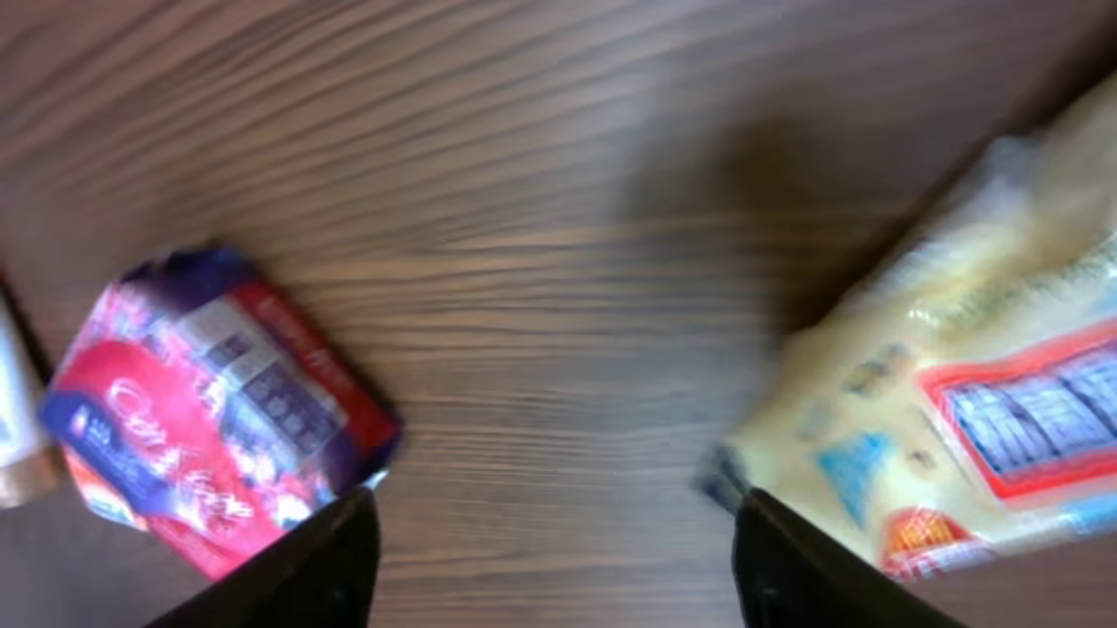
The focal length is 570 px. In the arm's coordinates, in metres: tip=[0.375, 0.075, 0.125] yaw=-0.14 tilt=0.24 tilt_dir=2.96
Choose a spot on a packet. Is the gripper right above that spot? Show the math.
Packet: pixel (215, 421)
Going straight down, the gripper lands at: (638, 265)
Gap right in the image: about -0.158 m
Gap up in the image: about -0.061 m
Image right, in the arm's axes = (cos(yaw), sin(yaw)) = (cos(-0.14), sin(-0.14)) = (0.990, -0.140)
Image up, in the arm's axes = (-sin(yaw), cos(yaw)) = (0.140, 0.990)
Move = gap right * image right + gap up * image up = -0.158 * (0.990, -0.140) + (-0.061) * (0.140, 0.990) = (-0.165, -0.038) m
New position = tip + move = (0.375, 0.075) + (-0.165, -0.038) = (0.210, 0.037) m
Distance to move = sqrt((-0.165)^2 + (-0.038)^2) = 0.169 m
Lined up (within 0.02 m)? 0.169 >= 0.02, so no
